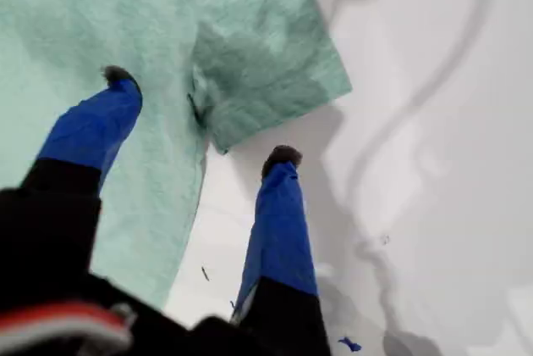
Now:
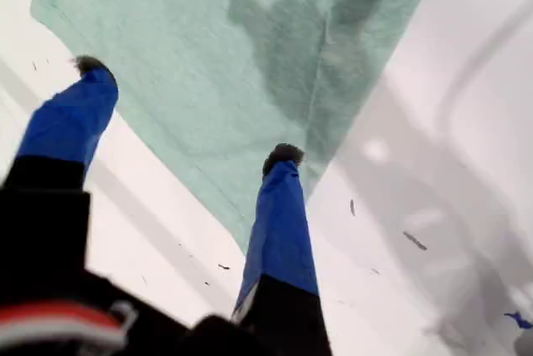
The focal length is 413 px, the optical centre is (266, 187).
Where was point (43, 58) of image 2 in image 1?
out of view
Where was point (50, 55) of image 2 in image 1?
out of view
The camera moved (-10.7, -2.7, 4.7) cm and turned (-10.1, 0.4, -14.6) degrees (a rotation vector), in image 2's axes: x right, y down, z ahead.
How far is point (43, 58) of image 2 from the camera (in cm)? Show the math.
Same point in image 1: out of view, so can't triangulate
Depth ≈ 34.0 cm
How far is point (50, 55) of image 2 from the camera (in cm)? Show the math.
Same point in image 1: out of view, so can't triangulate
Depth ≈ 33.6 cm
